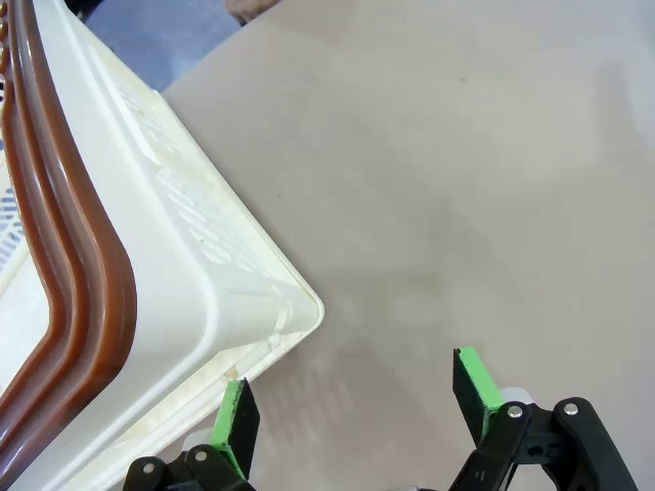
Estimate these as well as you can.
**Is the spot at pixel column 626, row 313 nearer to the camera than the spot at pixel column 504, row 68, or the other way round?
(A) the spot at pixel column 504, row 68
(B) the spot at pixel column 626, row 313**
(B) the spot at pixel column 626, row 313

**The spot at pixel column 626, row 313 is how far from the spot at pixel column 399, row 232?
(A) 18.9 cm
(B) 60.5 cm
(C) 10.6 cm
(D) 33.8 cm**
(A) 18.9 cm

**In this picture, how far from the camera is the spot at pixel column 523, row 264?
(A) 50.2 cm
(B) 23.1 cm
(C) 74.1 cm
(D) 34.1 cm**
(B) 23.1 cm

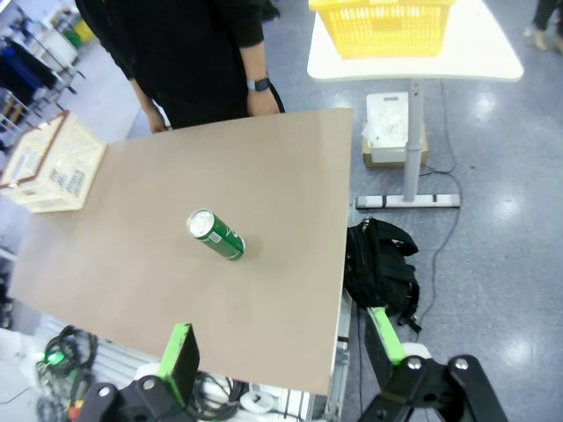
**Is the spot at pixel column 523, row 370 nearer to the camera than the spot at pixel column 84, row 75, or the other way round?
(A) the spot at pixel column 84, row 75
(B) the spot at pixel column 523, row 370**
(B) the spot at pixel column 523, row 370

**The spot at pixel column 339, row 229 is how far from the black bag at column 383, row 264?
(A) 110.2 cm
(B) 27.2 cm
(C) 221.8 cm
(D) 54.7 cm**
(D) 54.7 cm

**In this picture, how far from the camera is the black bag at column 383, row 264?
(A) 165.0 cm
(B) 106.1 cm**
(B) 106.1 cm

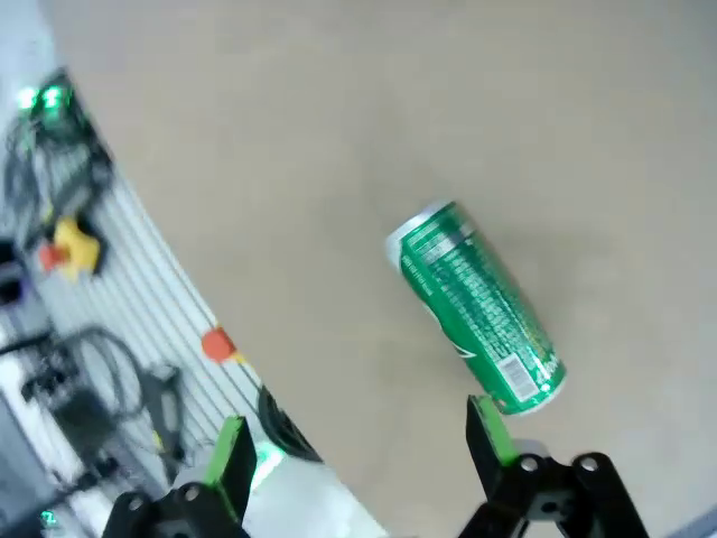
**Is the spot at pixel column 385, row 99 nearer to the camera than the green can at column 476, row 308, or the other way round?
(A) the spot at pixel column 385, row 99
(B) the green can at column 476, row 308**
(B) the green can at column 476, row 308

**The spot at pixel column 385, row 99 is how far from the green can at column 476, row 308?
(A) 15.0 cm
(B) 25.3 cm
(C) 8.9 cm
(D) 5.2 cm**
(A) 15.0 cm

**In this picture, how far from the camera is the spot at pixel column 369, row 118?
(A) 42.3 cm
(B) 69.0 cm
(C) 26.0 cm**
(C) 26.0 cm

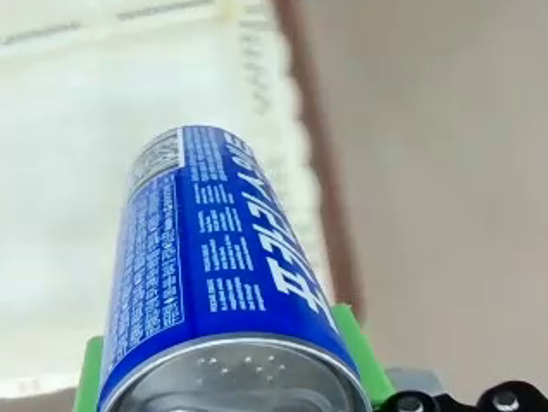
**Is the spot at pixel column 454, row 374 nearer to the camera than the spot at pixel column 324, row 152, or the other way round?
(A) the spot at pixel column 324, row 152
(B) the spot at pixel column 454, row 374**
(A) the spot at pixel column 324, row 152

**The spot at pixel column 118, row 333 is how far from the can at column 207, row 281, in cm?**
2.0 cm.

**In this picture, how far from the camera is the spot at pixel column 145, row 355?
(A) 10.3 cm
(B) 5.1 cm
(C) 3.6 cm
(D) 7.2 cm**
(A) 10.3 cm

